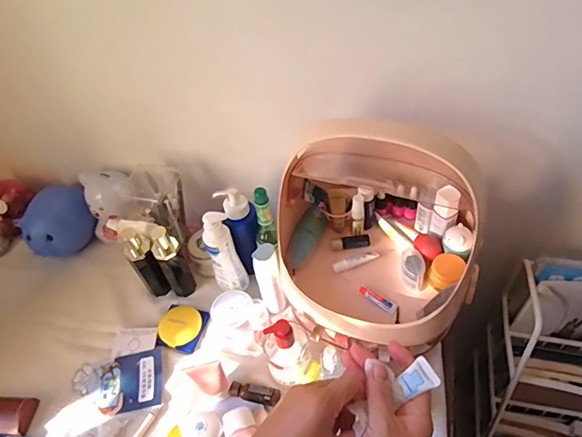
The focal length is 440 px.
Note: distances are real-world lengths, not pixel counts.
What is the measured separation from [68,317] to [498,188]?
0.839 metres

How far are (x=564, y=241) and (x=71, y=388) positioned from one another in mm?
931

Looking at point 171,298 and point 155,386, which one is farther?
point 171,298

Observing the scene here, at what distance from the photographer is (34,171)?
1.301 m

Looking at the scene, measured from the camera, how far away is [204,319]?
2.632 ft

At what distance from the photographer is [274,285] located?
29.71 inches

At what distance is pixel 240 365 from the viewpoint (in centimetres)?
74.6

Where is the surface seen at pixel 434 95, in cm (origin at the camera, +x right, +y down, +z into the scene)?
(22.1, -19.0, 67.3)

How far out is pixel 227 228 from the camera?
744 mm

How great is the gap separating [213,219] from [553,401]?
2.429ft

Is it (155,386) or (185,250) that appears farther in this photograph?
(185,250)

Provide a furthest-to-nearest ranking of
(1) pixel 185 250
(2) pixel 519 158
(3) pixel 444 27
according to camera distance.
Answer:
(1) pixel 185 250
(2) pixel 519 158
(3) pixel 444 27

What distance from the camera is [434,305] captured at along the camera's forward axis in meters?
0.608

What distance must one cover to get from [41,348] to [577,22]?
3.345 ft

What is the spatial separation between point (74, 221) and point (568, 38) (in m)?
0.909

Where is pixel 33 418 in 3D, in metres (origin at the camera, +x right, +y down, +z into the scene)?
(-0.422, 0.327, 0.716)

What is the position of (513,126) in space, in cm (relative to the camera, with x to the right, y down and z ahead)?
(34.1, -14.0, 66.8)

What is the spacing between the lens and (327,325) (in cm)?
65.9

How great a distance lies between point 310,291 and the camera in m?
0.714

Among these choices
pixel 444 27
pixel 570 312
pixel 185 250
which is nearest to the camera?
pixel 444 27

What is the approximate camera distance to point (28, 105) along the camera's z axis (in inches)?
44.23

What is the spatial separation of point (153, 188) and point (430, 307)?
1.787ft
